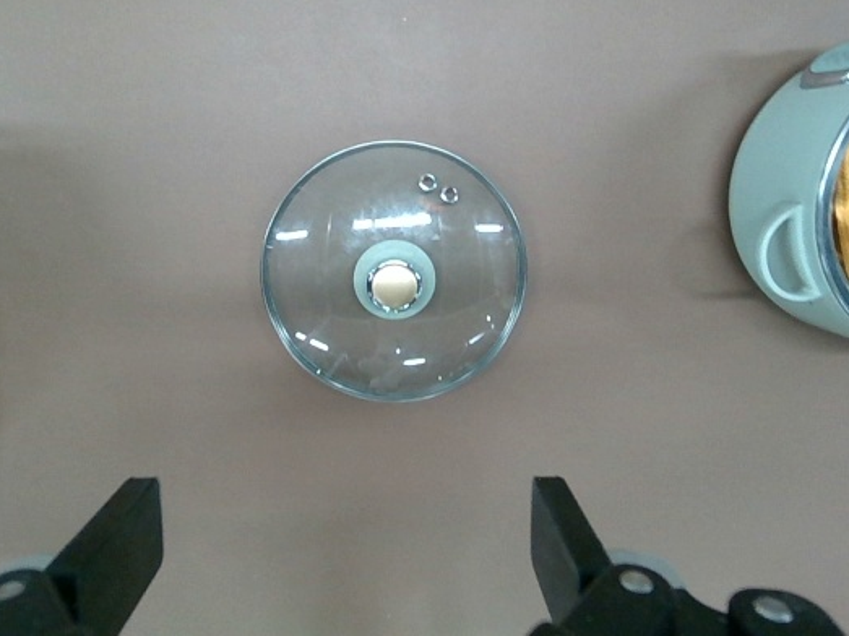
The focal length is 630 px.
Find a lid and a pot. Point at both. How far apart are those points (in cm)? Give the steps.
Lid: pixel (396, 271), depth ≈ 54.2 cm
Pot: pixel (789, 206), depth ≈ 44.8 cm
Offset in the image plane ≈ 28.5 cm
Depth offset = 54.2 - 44.8 = 9.4 cm
Straight-line distance = sqrt(offset in the image plane^2 + depth offset^2) = sqrt(28.5^2 + 9.4^2) = 30.0 cm
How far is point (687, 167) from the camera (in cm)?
55.5
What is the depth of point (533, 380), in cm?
58.5
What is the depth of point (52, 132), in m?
0.545
